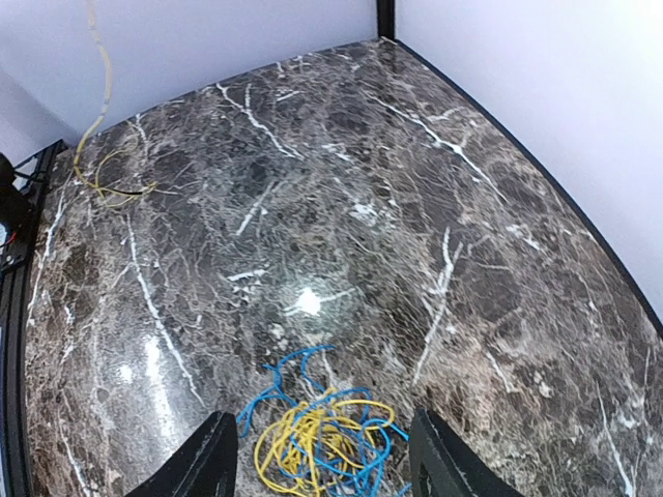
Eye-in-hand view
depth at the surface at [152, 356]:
32 cm
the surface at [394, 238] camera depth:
36 cm
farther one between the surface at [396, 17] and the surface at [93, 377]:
the surface at [396, 17]
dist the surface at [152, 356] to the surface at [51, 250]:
26 cm
